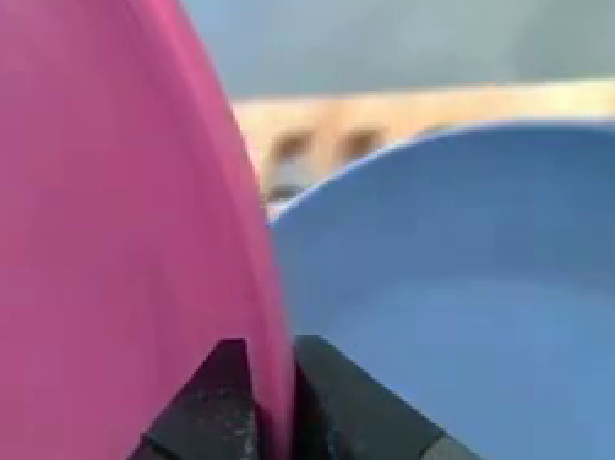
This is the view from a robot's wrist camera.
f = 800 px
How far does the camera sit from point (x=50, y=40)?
12.1 centimeters.

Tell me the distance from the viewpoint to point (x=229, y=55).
177.8 centimeters.

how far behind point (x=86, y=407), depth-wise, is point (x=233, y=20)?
168.4 centimeters.

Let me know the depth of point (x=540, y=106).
28.4 centimeters.

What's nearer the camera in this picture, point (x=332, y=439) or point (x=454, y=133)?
Point (x=332, y=439).

